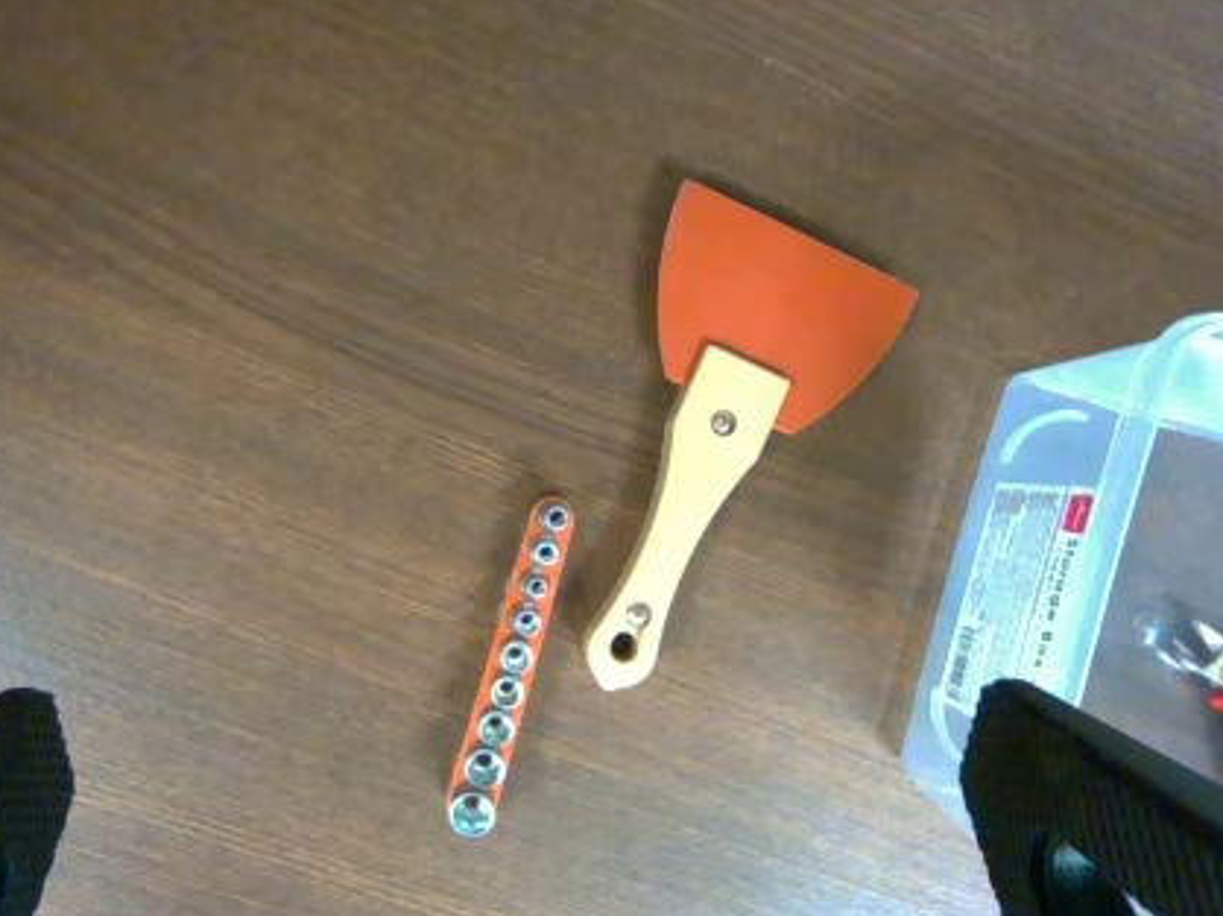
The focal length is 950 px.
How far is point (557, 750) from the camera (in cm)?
35.3
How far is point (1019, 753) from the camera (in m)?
0.09
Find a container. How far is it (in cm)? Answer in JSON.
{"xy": [1218, 472], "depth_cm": 37.6}
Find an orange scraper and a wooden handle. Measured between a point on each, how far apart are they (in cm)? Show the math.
Orange scraper: at (785, 314), depth: about 35.2 cm
Wooden handle: at (732, 396), depth: about 34.7 cm
Difference across the image: about 3.7 cm
Depth difference = 35.2 - 34.7 = 0.5 cm
Distance = sqrt(difference across the image^2 + depth difference^2) = sqrt(3.7^2 + 0.5^2) = 3.7 cm
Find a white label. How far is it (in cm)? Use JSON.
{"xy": [1025, 598], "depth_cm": 30.3}
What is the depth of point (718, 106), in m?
0.37
